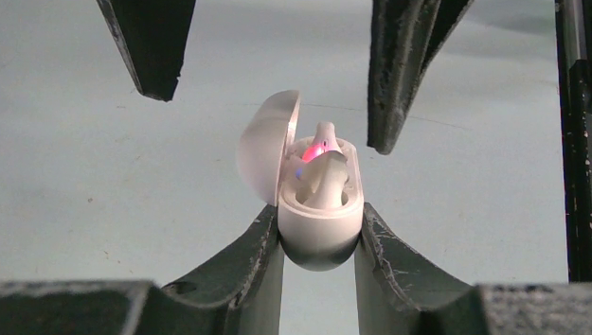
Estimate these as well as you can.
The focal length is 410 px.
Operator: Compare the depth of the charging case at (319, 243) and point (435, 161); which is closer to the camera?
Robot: the charging case at (319, 243)
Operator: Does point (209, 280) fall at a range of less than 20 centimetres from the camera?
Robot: yes
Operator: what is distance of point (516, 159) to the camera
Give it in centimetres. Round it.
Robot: around 40 centimetres
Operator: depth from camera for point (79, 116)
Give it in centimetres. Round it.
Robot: around 45 centimetres
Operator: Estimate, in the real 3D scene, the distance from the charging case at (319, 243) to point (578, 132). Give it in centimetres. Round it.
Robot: around 42 centimetres
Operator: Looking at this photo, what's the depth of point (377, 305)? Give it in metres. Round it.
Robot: around 0.08 metres
